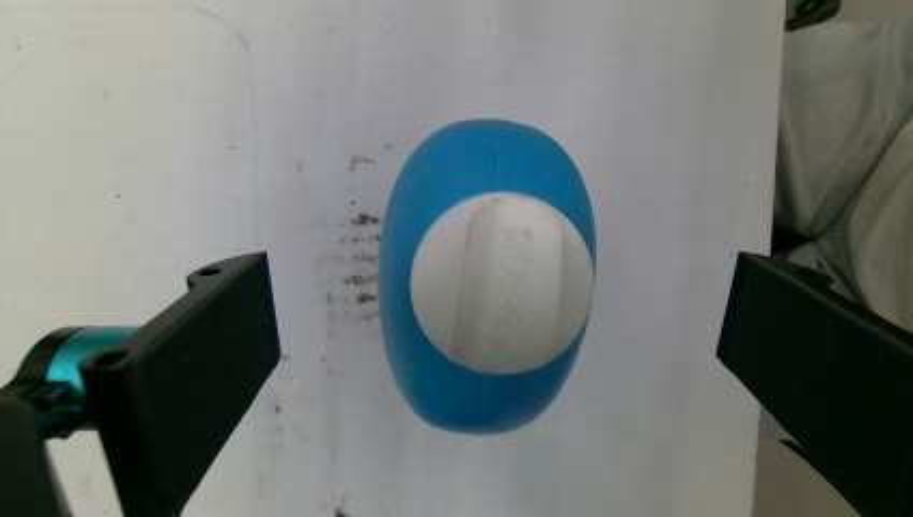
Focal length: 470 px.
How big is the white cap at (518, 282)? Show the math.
Physical size ≈ 3.2 cm
Edge pixels: (412, 282), (593, 282)
Apparent size = 593 - 412 = 181 px
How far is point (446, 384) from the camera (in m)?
0.105
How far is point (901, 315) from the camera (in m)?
0.386
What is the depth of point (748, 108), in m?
0.268
